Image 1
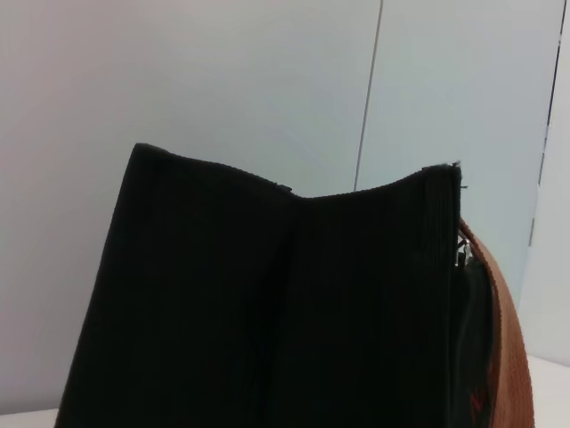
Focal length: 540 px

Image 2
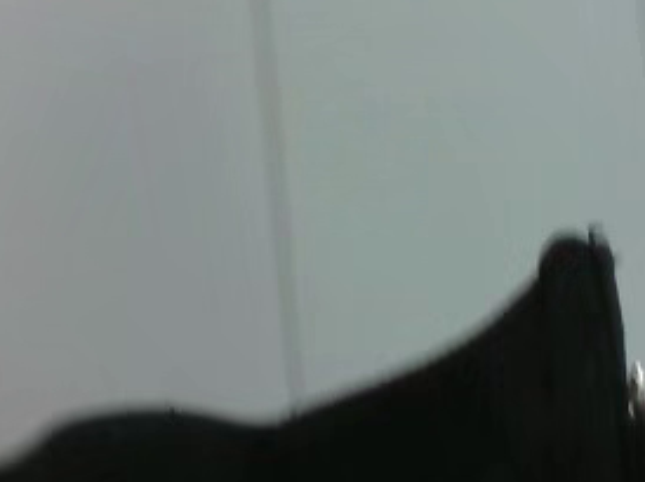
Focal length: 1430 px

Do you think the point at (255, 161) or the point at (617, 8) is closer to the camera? The point at (255, 161).
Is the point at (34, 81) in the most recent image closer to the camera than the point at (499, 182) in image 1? Yes.
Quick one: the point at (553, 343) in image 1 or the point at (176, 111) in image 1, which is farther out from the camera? The point at (553, 343) in image 1.
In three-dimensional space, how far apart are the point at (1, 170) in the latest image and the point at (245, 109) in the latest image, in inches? ~5.8 in.
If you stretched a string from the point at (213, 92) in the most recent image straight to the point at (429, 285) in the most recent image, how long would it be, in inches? ~7.1 in.
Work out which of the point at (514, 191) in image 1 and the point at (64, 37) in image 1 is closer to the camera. The point at (64, 37) in image 1.
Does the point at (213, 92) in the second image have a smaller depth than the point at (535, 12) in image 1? Yes.
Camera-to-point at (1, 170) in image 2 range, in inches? ~23.3 in.
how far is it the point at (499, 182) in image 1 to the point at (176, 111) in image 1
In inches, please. ~20.3 in.
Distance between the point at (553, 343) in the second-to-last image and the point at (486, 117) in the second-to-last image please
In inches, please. ~14.0 in.
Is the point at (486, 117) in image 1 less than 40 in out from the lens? Yes.
